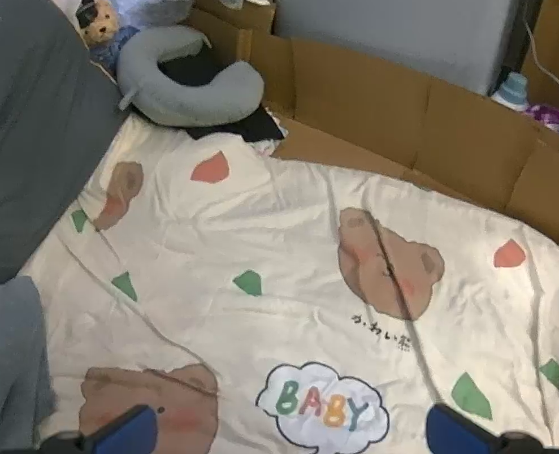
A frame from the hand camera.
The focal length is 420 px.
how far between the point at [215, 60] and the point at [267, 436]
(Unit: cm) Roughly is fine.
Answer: 74cm
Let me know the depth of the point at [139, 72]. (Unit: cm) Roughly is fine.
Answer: 74cm
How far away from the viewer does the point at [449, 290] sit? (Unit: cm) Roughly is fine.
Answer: 63cm
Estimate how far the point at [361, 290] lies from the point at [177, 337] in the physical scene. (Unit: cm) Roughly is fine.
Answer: 29cm
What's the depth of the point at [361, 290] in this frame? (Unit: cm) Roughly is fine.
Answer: 63cm
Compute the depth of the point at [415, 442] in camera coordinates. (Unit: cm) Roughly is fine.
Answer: 47cm
